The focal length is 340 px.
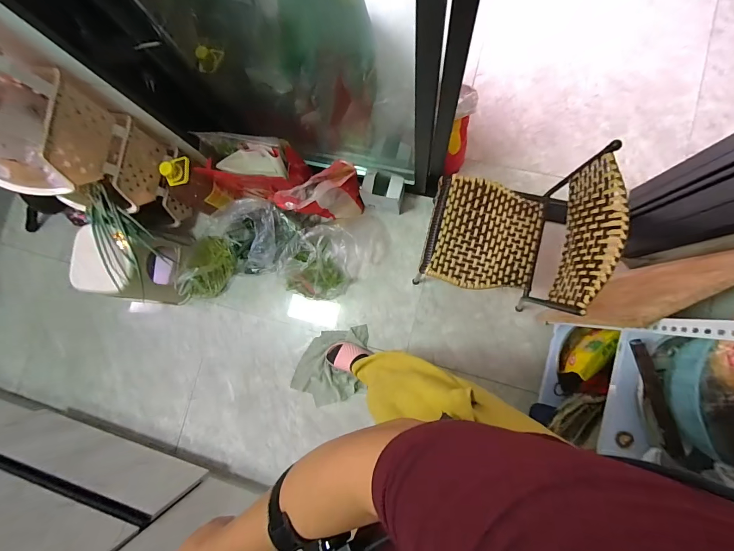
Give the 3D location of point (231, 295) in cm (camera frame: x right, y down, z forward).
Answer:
(-55.1, 8.0, 137.9)

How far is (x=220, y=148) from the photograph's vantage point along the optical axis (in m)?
1.176

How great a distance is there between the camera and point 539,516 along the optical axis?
0.140 metres

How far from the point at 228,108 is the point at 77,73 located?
0.398 metres

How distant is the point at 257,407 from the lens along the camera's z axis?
4.392 ft

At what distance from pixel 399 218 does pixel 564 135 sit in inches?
27.67

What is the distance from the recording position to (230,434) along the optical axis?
1317mm

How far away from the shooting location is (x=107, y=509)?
88.9 centimetres

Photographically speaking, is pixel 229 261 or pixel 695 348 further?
pixel 229 261

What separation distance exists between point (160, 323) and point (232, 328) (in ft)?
1.111

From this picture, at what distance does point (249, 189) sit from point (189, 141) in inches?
10.84

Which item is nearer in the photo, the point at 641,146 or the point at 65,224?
the point at 641,146

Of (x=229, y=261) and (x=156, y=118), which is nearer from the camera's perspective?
(x=156, y=118)

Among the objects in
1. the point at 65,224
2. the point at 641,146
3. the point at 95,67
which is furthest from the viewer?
the point at 65,224

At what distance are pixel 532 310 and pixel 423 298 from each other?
15.31 inches

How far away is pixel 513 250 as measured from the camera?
37.99 inches

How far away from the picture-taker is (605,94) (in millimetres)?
1265

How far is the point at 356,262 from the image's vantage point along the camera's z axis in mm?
1324

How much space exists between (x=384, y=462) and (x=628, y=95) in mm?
1598

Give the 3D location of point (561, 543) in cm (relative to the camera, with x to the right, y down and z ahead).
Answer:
(7.2, 9.9, 12.6)

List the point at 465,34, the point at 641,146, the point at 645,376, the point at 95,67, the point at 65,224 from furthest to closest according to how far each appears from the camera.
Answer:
the point at 65,224, the point at 641,146, the point at 95,67, the point at 645,376, the point at 465,34

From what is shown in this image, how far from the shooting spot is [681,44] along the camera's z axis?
1274 millimetres

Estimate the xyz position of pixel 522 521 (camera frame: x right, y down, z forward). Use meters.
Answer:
(0.067, 0.106, 0.146)
